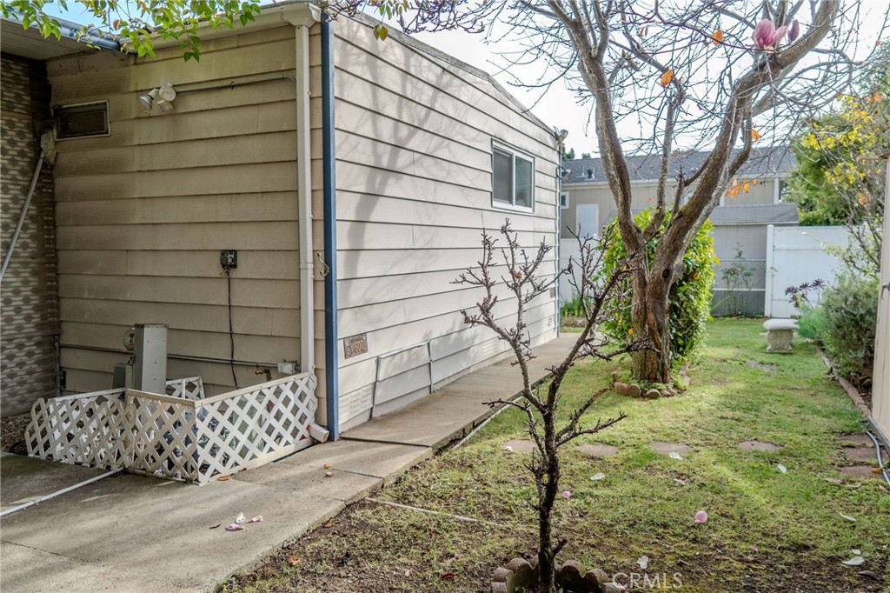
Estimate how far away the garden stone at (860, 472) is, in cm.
364.0
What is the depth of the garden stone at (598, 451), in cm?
404.1
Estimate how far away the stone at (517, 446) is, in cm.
412.1
